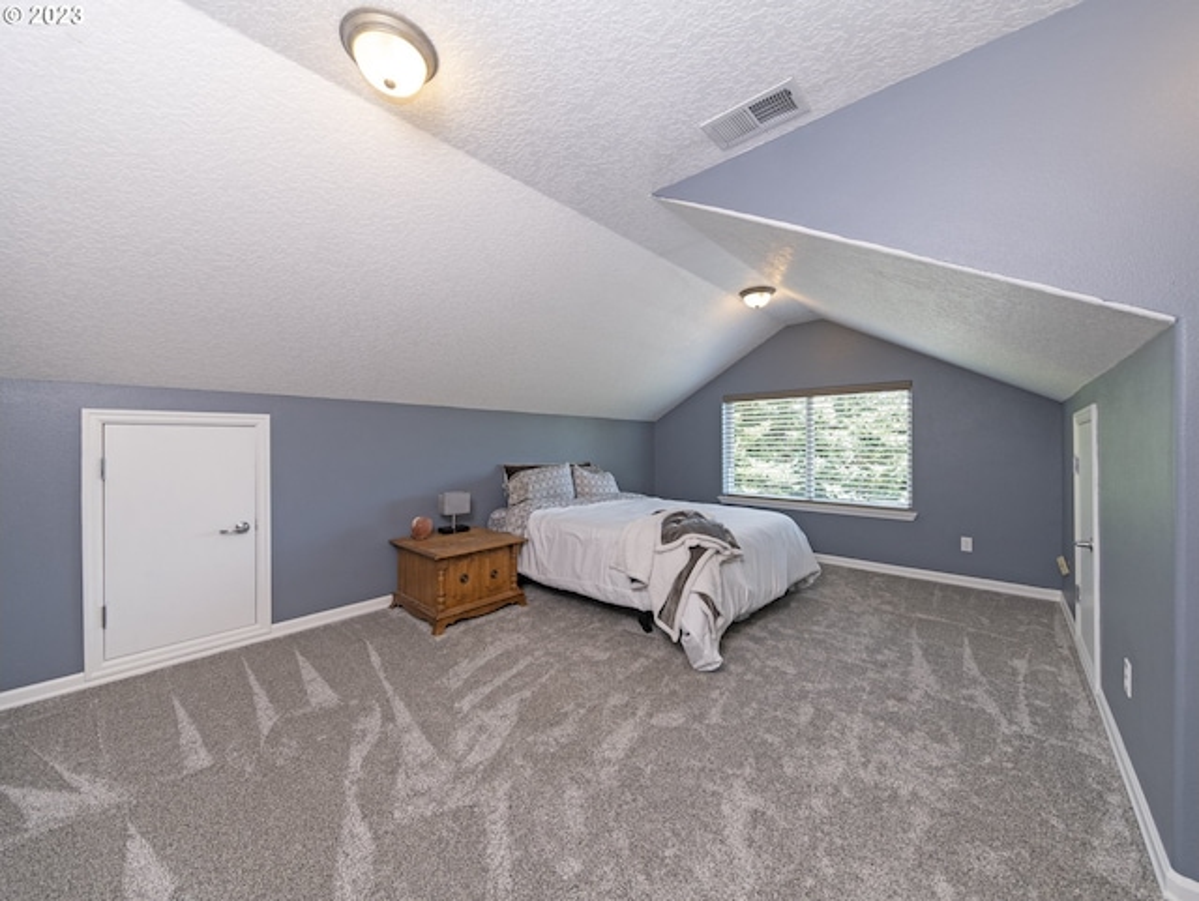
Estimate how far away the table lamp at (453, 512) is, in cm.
389.6
